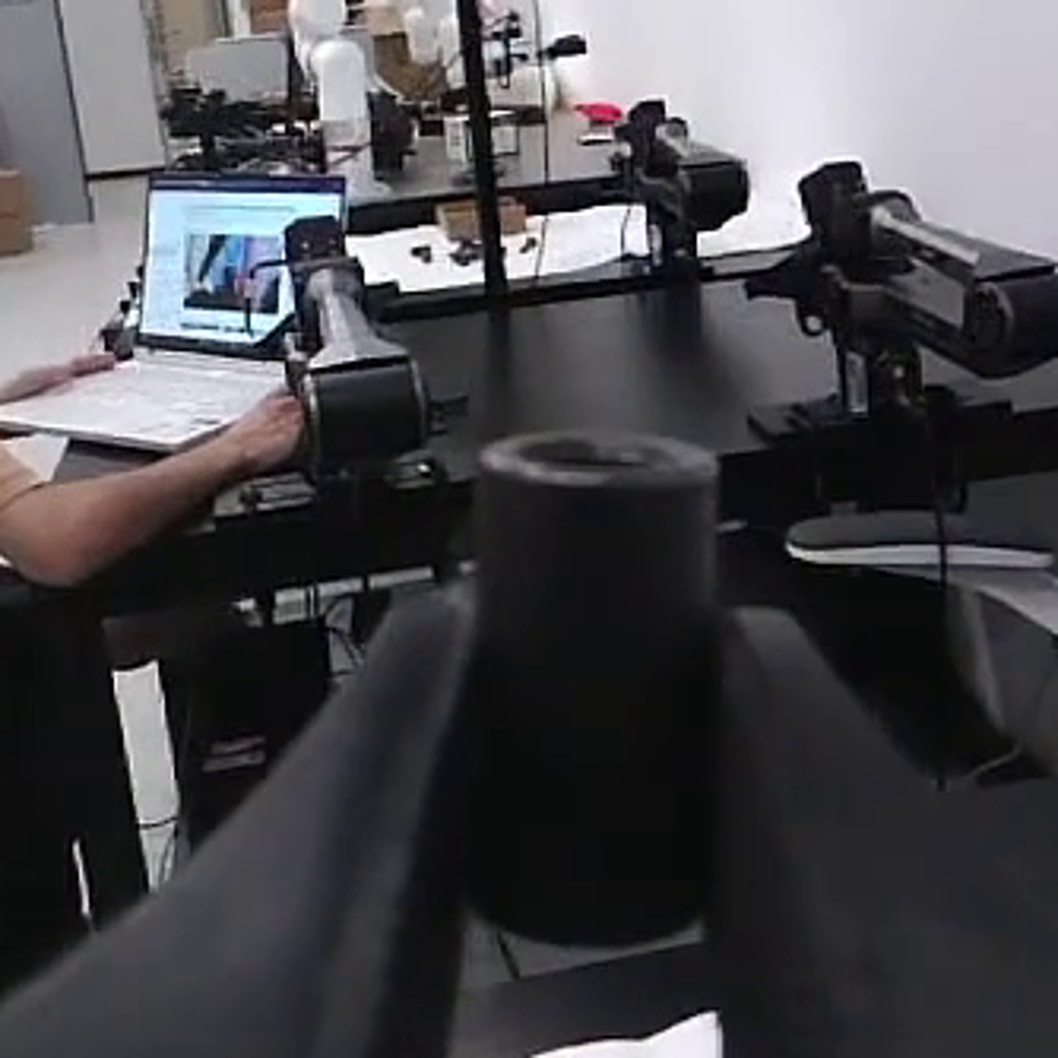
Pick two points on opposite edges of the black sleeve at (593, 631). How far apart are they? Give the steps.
Real size ≈ 3.6 cm
Edge pixels: (583, 946), (600, 436)
Apparent size = √((600 − 583)² + (946 − 436)²) = 510 px
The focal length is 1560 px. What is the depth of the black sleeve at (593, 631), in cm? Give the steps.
Distance = focal length × real size ÷ apparent size = 1560 × 3.6 ÷ 510 = 11.0 cm
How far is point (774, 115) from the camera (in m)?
2.665
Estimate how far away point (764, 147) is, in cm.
274.5
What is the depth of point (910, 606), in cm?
247.1
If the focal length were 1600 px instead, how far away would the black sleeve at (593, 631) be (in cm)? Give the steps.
Distance = focal length × real size ÷ apparent size = 1600 × 3.6 ÷ 510 = 11.3 cm
